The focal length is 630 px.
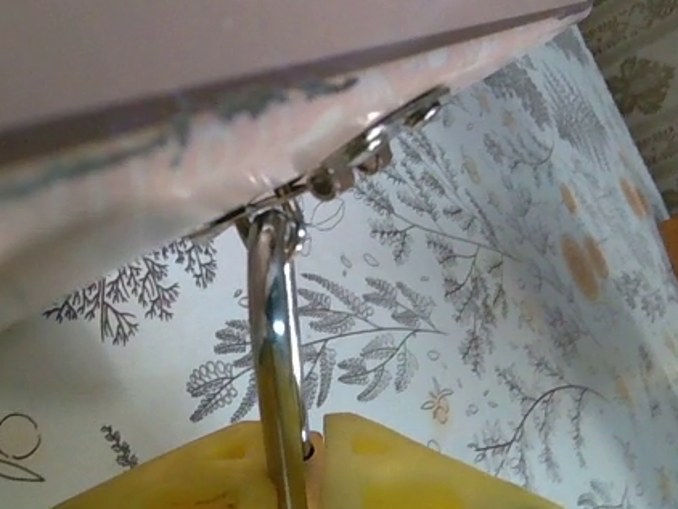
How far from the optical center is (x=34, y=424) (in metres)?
0.10

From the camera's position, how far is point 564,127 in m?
0.46

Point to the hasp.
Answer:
[325,175]

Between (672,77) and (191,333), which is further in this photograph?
(672,77)

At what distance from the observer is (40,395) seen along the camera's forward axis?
4.06 inches

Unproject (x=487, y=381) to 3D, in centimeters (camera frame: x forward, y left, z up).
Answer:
(22.5, -5.1, -4.4)

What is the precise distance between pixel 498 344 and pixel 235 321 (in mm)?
131

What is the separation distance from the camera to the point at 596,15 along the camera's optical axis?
727mm

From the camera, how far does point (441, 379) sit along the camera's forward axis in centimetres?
20.2

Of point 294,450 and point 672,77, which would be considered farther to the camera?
point 672,77

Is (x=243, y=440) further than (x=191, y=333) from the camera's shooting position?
No

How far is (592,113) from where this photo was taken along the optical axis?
0.56 metres

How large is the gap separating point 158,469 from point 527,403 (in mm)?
194

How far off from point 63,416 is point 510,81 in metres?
0.36

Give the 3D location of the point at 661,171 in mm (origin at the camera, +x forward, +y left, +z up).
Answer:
(698, -347, 91)

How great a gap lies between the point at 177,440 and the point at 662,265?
498 millimetres

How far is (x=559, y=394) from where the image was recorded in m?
0.27

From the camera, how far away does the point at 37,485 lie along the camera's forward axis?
98 mm
